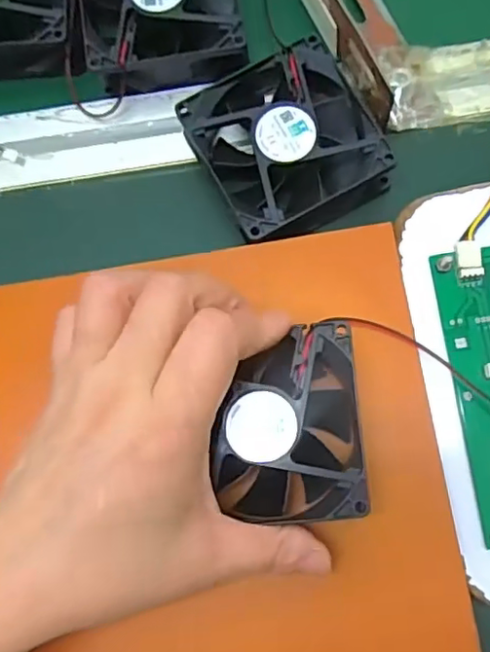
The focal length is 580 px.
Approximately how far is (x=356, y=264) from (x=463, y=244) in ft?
0.168

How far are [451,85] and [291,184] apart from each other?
0.103 m

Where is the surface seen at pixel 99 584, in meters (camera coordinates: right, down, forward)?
(-0.048, 0.087, 0.193)

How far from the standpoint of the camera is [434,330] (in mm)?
264

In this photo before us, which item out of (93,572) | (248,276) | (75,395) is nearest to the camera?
(93,572)

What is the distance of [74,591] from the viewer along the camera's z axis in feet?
0.625

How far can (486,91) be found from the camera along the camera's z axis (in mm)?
310

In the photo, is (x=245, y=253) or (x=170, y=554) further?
(x=245, y=253)

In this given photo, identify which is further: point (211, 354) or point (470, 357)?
point (470, 357)

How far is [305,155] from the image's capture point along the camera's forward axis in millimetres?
285

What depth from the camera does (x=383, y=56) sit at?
314 millimetres

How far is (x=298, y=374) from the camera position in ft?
0.777

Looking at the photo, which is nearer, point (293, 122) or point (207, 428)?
point (207, 428)

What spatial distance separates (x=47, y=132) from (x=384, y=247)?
0.187 metres

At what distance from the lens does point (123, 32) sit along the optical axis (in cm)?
31.5

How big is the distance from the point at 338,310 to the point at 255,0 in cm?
19.4

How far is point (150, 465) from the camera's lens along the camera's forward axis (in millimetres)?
195

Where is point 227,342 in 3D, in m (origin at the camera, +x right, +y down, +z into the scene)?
(-0.005, 0.006, 0.204)

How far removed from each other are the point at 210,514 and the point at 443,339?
0.432 ft

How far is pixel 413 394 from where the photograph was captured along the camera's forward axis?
0.838 ft

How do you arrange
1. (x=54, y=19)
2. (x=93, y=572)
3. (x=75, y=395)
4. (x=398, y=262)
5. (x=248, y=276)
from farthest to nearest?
1. (x=54, y=19)
2. (x=398, y=262)
3. (x=248, y=276)
4. (x=75, y=395)
5. (x=93, y=572)

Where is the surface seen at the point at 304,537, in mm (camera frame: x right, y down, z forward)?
(24, 83, 220)

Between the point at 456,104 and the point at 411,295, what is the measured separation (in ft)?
0.374
